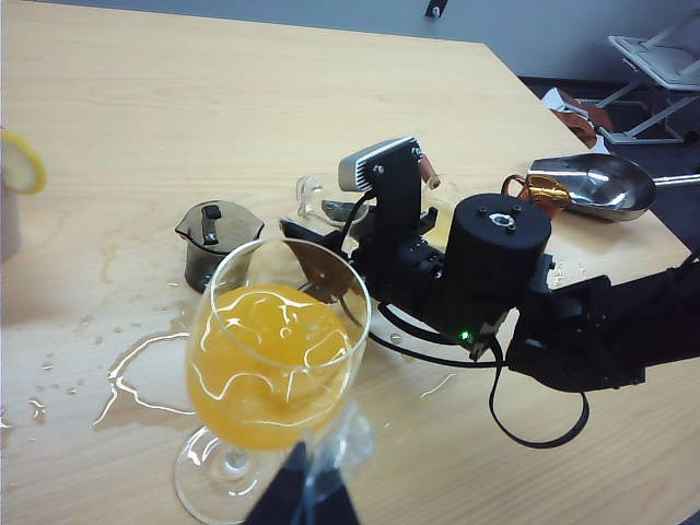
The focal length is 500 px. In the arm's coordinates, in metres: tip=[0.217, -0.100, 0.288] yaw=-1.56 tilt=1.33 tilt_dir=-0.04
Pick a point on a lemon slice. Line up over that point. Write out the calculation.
Lemon slice: at (23, 172)
Spot straight below the gripper: below the picture
Gap right in the picture ≈ -0.187 m
Gap up in the picture ≈ 0.230 m
Picture right, in the arm's axes = (cos(yaw), sin(yaw)) = (cos(-1.56), sin(-1.56)) = (0.011, -1.000)
Picture up, in the arm's axes = (-sin(yaw), cos(yaw)) = (1.000, 0.011)
Move = gap right * picture right + gap up * picture up = -0.187 * (0.011, -1.000) + 0.230 * (1.000, 0.011) = (0.228, 0.190) m
Target = tip + move = (0.217, -0.100) + (0.228, 0.190) = (0.445, 0.090) m
Length of the move = sqrt(0.228^2 + 0.190^2) = 0.297 m
Already lined up (within 0.02 m)? 0.297 >= 0.02, so no
